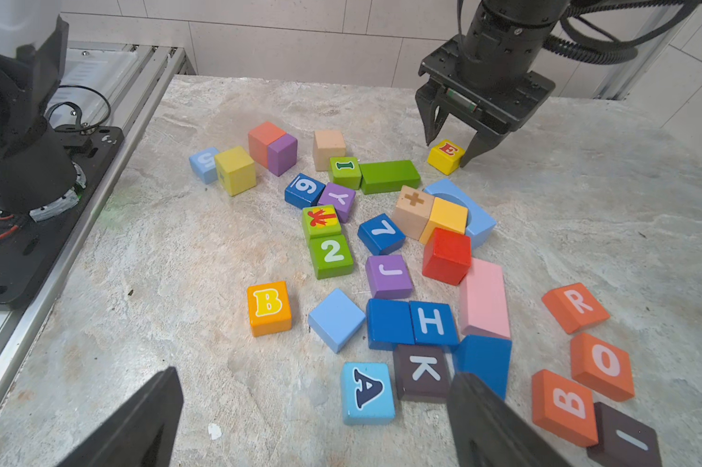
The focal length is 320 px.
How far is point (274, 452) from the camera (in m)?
0.19
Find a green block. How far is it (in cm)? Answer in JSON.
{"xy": [387, 175], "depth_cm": 33.3}
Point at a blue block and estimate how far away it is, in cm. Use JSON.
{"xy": [368, 401], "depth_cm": 19.2}
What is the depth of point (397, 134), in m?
0.41
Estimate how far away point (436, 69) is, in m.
0.29
